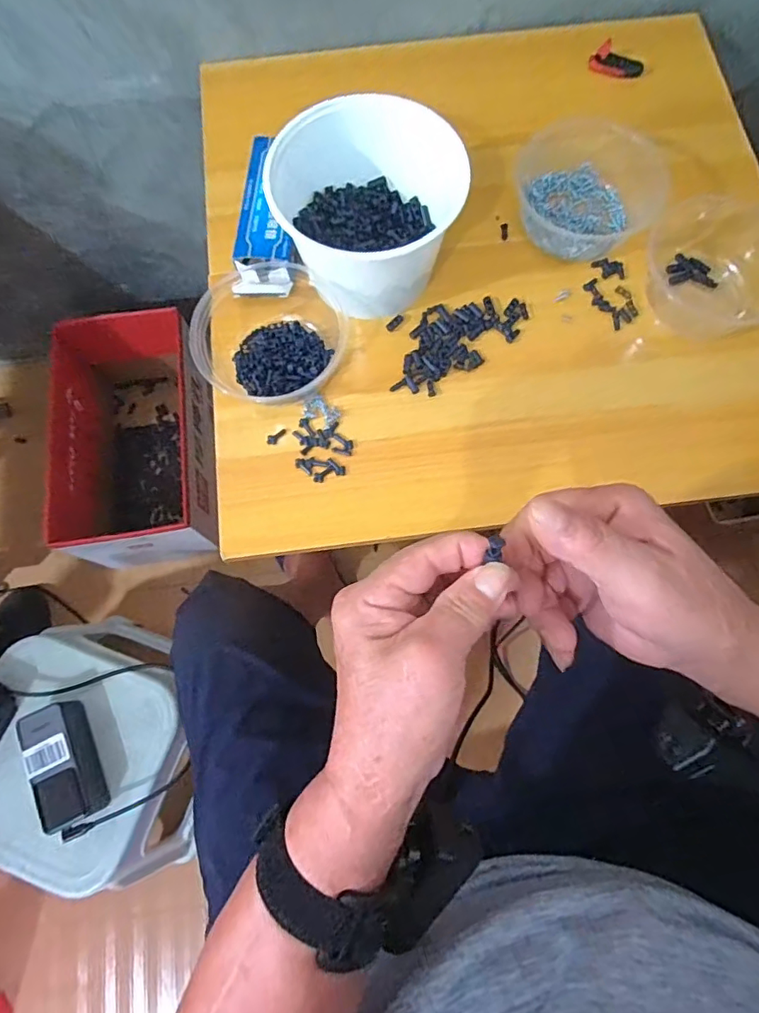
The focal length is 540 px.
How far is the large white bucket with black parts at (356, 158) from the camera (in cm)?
49.4
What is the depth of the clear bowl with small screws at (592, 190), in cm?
53.9
